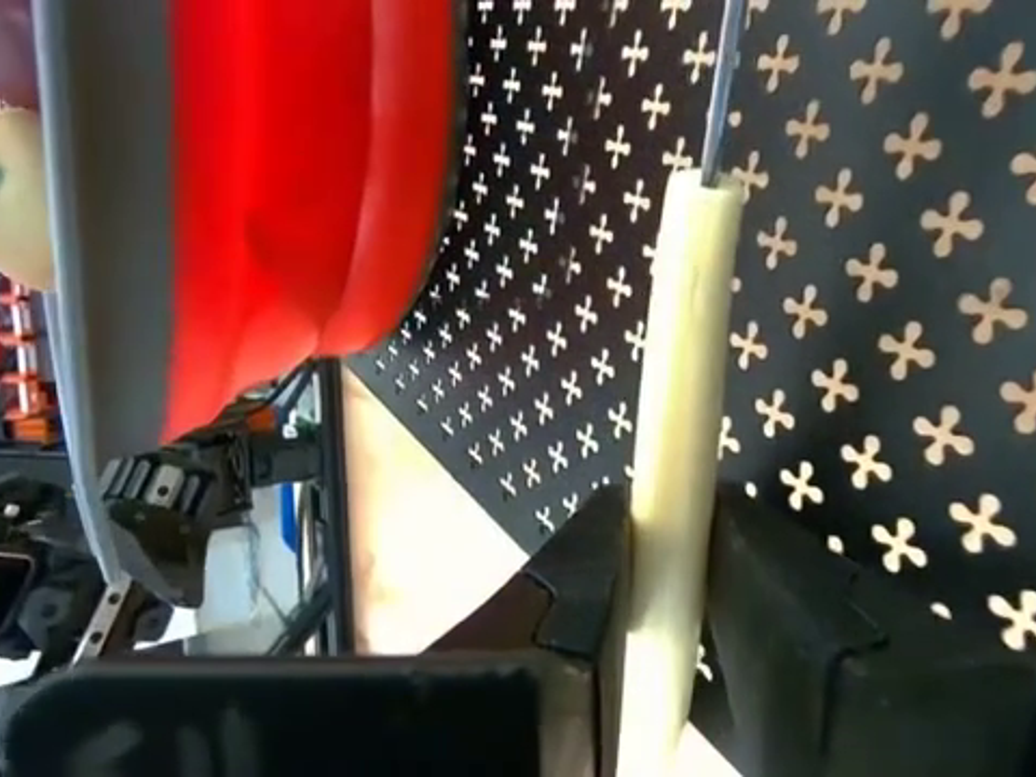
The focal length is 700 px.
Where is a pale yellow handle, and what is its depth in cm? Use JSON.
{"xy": [698, 240], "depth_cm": 8.9}
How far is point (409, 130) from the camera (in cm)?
14.5
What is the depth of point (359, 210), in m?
0.146
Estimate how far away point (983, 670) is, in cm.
3.9
